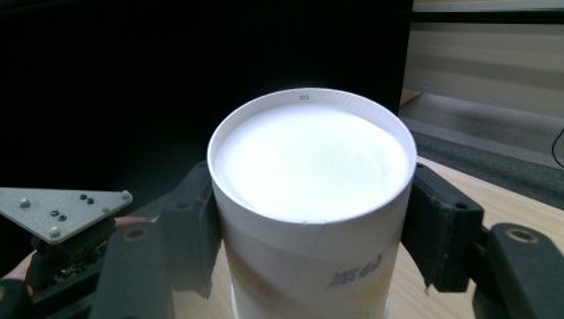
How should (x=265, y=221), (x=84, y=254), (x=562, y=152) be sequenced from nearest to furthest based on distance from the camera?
(x=265, y=221)
(x=84, y=254)
(x=562, y=152)

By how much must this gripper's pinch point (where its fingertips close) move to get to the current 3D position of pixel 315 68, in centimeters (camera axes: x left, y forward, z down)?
(-11.4, 91.5, -32.9)

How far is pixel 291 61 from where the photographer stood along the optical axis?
957mm

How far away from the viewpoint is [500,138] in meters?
1.618

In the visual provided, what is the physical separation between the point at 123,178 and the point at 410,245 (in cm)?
86.0

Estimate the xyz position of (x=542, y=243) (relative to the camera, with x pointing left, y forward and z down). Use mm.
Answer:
(-56, 62, 18)

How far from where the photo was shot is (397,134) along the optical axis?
8.2 cm

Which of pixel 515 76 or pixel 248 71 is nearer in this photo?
pixel 248 71

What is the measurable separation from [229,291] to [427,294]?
23.6cm

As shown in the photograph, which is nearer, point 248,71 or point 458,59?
point 248,71

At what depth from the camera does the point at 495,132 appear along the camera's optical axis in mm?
1671

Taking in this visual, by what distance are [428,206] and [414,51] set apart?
187.1 cm

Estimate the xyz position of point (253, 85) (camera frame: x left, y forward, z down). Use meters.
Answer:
(0.088, 0.911, -0.231)

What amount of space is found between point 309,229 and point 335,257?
0.011 m

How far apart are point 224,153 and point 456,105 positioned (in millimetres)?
2316

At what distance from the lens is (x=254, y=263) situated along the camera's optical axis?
0.245 ft

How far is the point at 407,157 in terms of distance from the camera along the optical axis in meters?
0.077

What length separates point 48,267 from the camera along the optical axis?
0.719ft

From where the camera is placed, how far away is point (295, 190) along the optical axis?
73 millimetres

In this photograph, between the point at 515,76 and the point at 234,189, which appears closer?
the point at 234,189

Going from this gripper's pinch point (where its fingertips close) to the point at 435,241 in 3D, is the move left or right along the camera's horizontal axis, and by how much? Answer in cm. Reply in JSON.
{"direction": "right", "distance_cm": 3.2}

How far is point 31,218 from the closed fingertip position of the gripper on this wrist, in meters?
0.199

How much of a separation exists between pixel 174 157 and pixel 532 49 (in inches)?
60.05

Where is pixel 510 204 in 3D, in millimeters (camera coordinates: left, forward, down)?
(-326, 408, 64)

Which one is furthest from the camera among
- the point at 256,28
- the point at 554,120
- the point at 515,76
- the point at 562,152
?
the point at 554,120

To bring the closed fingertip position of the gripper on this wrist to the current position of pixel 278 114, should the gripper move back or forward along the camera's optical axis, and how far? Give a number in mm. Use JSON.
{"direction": "back", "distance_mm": 19}

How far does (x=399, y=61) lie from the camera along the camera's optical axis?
129.1 centimetres
